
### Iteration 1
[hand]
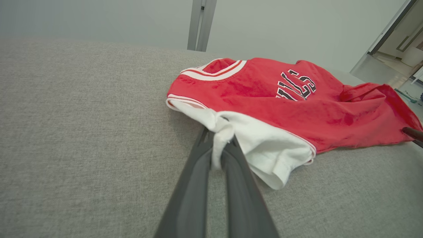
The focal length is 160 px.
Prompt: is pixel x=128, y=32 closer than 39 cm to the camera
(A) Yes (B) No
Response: (B) No

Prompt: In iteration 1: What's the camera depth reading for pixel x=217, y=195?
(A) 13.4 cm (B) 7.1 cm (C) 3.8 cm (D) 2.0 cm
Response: (A) 13.4 cm

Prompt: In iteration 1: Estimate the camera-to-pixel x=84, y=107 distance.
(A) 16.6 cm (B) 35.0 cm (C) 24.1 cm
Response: (A) 16.6 cm


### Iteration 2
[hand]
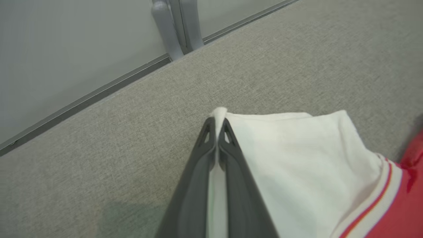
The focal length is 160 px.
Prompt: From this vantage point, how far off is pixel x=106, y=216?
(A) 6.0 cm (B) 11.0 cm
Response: (B) 11.0 cm

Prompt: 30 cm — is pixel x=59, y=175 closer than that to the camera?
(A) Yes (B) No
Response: (A) Yes

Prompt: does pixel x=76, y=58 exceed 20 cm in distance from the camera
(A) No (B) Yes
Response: (B) Yes

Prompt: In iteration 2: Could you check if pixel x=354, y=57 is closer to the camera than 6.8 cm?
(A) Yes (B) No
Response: (B) No


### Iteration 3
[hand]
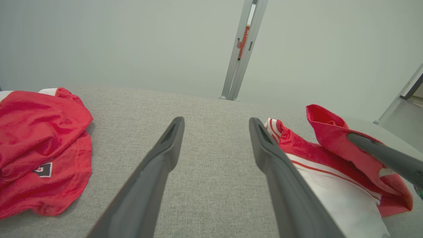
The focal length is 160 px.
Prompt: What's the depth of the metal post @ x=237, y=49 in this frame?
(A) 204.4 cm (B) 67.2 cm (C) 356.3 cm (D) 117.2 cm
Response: (B) 67.2 cm

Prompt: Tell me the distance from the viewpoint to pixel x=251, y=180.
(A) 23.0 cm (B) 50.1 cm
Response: (A) 23.0 cm

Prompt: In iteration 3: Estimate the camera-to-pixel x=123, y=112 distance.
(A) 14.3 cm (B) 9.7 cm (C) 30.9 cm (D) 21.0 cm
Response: (C) 30.9 cm

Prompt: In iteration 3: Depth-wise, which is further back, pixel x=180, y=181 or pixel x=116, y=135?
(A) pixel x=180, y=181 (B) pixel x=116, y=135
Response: (B) pixel x=116, y=135

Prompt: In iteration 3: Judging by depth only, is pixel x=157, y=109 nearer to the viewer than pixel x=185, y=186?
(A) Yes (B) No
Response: (B) No

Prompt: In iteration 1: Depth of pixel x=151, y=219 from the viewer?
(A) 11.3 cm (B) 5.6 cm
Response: (A) 11.3 cm

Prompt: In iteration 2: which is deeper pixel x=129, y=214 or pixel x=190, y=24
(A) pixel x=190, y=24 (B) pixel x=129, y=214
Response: (A) pixel x=190, y=24

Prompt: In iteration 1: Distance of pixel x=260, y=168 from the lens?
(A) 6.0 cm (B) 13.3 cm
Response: (B) 13.3 cm

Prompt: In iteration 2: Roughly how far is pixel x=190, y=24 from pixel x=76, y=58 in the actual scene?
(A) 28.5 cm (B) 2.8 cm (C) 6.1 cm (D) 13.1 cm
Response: (A) 28.5 cm

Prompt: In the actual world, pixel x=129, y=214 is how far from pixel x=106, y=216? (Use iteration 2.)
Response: 1.7 cm.

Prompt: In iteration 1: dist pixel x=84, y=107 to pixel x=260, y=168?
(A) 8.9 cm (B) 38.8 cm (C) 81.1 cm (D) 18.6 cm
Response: (D) 18.6 cm

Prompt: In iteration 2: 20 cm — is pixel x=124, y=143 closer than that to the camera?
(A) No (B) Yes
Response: (B) Yes

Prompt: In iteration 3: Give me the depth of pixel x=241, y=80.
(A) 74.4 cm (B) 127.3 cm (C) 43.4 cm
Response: (A) 74.4 cm

